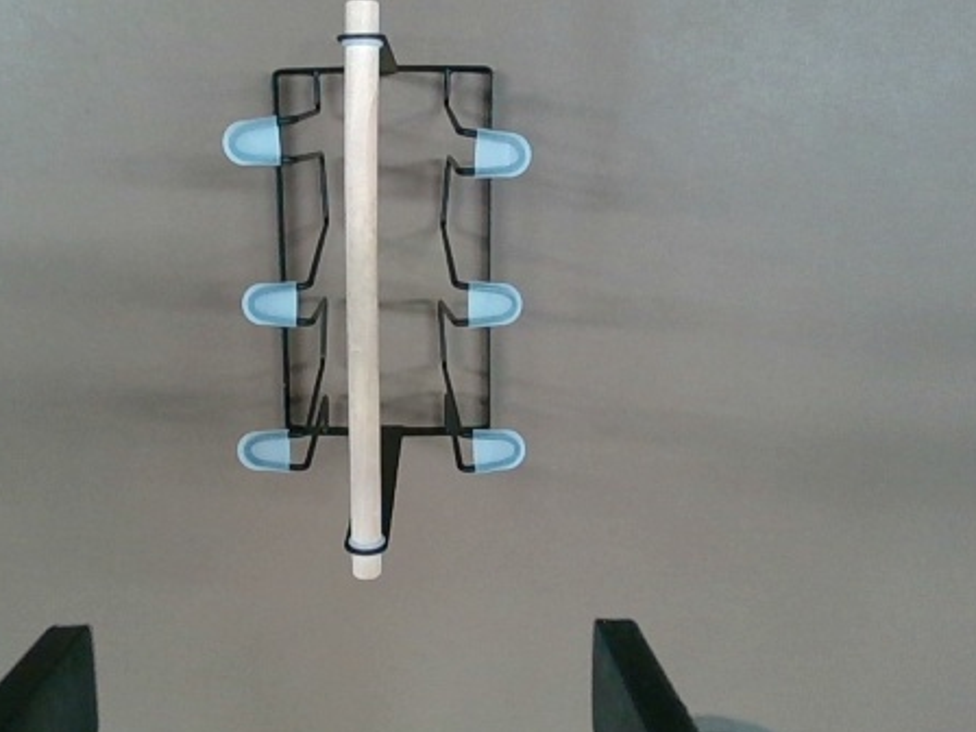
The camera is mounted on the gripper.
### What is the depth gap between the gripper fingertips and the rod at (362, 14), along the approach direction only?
around 17.8 centimeters

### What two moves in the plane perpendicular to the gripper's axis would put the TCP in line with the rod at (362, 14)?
0.5 centimeters to the left; 16.6 centimeters up

